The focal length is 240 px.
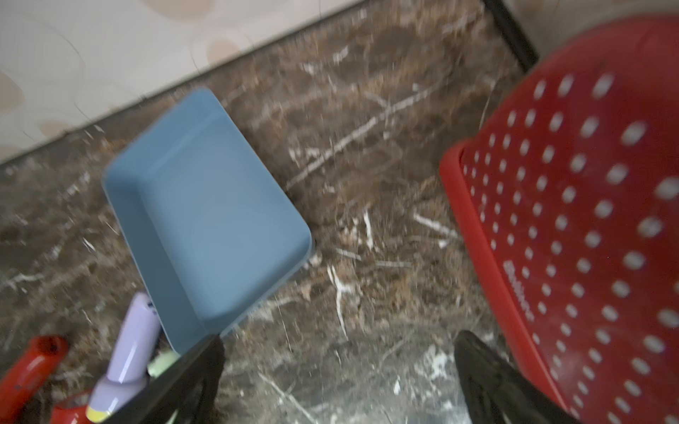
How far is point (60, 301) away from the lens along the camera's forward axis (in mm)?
338

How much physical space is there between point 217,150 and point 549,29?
472 mm

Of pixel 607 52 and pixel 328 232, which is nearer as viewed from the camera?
pixel 607 52

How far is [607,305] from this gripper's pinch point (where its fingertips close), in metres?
0.146

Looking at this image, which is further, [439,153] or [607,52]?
[439,153]

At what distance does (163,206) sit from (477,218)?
394 millimetres

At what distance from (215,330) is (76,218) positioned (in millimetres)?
297

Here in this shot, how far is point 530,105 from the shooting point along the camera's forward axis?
0.144 m

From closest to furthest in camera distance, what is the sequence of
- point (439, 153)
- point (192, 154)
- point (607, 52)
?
point (607, 52), point (439, 153), point (192, 154)

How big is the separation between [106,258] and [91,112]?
0.879 feet

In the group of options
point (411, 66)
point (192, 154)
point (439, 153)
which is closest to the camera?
point (439, 153)

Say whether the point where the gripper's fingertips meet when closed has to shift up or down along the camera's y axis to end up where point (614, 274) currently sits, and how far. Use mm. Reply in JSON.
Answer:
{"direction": "up", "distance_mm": 21}

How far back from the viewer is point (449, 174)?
0.245 metres

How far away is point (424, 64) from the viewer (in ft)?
1.026

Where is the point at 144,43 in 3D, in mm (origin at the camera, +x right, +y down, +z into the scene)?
(-293, -236, 359)

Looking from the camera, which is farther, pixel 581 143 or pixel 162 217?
pixel 162 217

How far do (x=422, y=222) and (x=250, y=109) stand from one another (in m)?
0.281

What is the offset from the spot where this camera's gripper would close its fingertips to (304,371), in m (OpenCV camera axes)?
(-0.037, 0.113, 0.164)

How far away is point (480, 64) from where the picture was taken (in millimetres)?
298

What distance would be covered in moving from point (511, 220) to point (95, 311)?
49.8cm

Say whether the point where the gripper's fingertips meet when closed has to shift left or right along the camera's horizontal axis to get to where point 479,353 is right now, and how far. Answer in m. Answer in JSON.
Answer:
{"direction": "right", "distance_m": 0.047}

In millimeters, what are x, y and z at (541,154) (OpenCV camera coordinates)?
(123, -31, 143)

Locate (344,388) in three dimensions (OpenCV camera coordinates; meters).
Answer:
(0.007, 0.173, 0.249)

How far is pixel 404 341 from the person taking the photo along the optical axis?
24.8 cm

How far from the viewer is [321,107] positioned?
0.328 m

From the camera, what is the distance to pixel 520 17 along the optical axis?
34.3 centimetres

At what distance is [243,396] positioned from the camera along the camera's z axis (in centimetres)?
26.5
